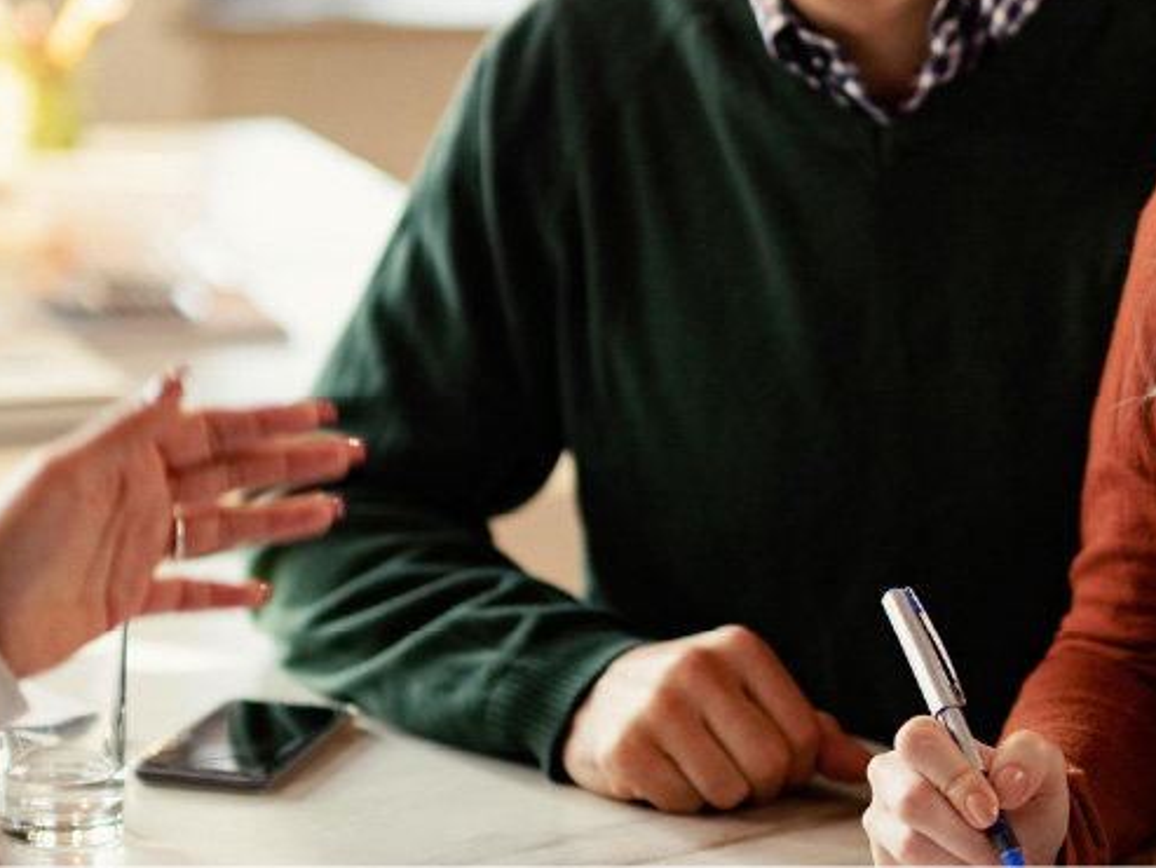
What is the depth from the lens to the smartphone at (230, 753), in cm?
143.3
